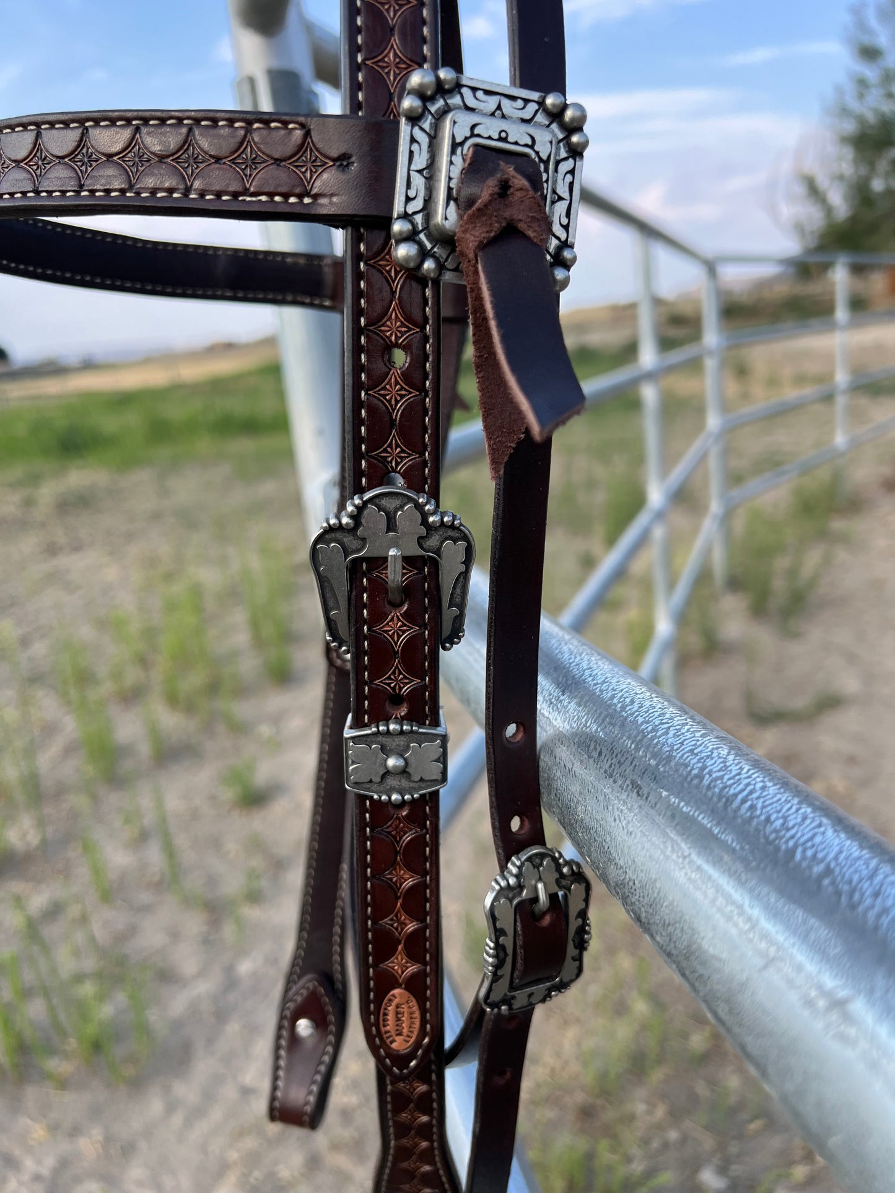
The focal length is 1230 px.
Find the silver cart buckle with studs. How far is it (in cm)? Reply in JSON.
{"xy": [444, 153], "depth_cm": 27.4}
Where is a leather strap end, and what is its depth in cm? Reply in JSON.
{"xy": [512, 304], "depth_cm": 25.1}
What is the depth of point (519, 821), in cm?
27.9
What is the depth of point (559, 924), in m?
0.28
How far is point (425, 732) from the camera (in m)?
0.30
